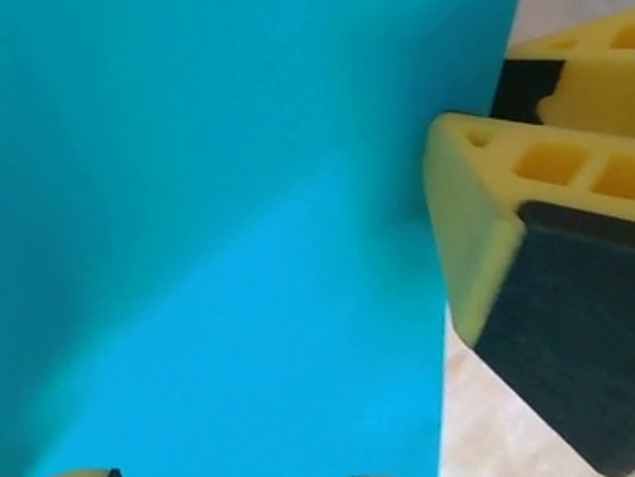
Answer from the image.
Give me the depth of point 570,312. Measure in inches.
Along the camera's viewing axis, point 570,312 is 4.5 in out.
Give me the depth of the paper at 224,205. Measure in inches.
Along the camera's viewing axis, the paper at 224,205 is 5.0 in out.
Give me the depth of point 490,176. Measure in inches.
Along the camera's viewing axis, point 490,176 is 4.8 in out.
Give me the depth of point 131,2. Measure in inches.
Along the camera's viewing axis, point 131,2 is 4.3 in out.
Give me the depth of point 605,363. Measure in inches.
Along the camera's viewing axis, point 605,363 is 4.6 in out.
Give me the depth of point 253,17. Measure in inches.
Along the camera's viewing axis, point 253,17 is 4.8 in out.
